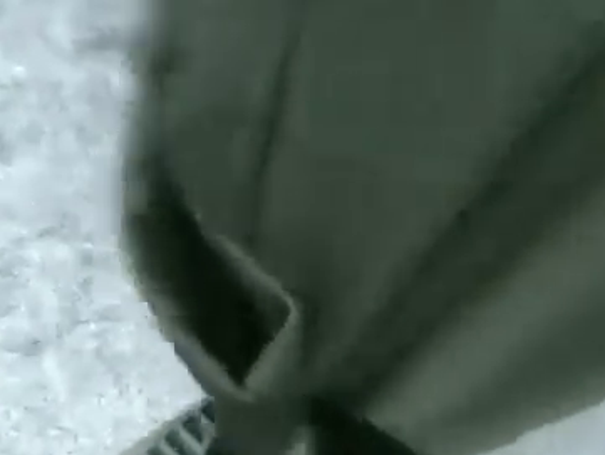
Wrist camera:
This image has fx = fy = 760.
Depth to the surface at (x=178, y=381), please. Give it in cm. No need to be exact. 18 centimetres
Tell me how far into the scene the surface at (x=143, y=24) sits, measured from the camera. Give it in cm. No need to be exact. 14 centimetres
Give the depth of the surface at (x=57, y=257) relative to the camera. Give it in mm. 165 millimetres
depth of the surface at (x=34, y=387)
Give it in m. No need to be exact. 0.18 metres
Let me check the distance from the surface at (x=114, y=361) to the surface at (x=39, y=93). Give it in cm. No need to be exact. 7 centimetres
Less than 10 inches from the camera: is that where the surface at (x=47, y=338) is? yes
